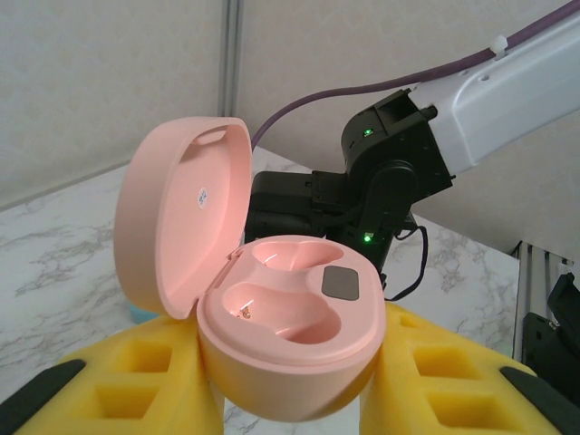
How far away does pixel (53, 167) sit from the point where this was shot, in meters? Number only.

0.605

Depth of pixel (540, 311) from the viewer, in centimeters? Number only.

54.0

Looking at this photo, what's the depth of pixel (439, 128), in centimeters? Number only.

23.2

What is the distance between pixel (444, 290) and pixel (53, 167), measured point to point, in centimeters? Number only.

67.7

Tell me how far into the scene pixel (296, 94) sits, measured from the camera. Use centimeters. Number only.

82.0

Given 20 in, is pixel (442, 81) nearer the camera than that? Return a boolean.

true

